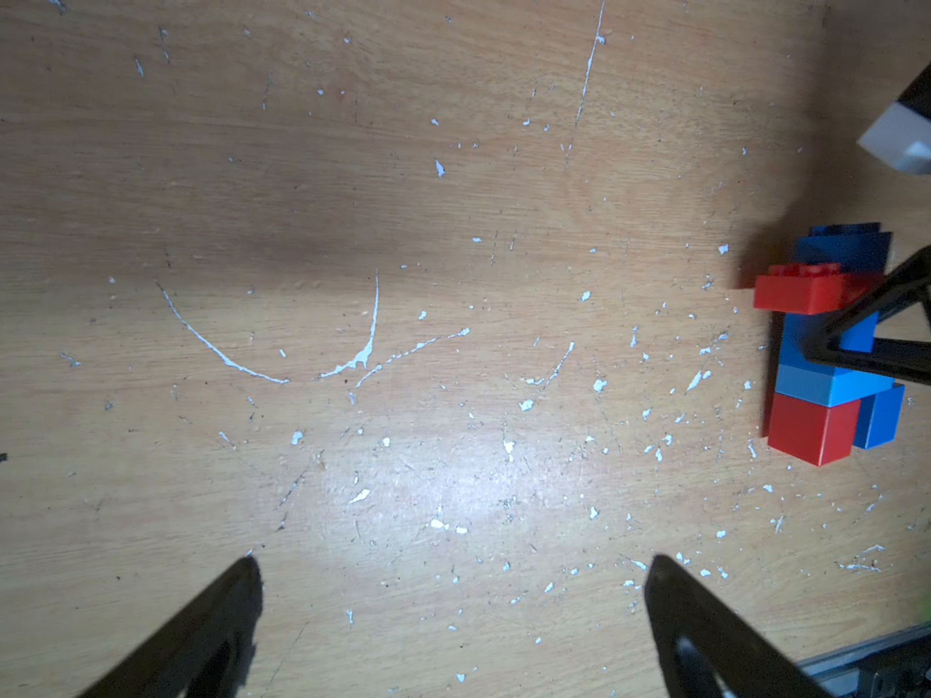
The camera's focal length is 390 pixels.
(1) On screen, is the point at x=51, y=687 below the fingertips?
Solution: yes
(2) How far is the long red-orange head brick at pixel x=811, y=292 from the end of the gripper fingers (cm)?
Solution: 25.4 cm
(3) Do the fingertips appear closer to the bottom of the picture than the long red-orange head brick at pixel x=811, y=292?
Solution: yes
